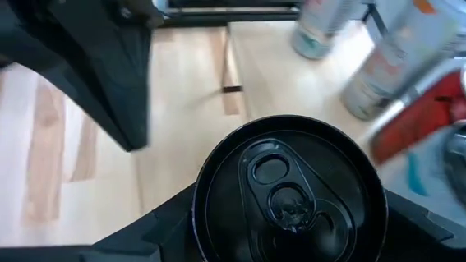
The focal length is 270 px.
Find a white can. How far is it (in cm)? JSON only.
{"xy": [436, 24], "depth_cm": 19.3}
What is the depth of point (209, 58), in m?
0.498
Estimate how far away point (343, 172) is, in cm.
8.2
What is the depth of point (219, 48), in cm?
51.1
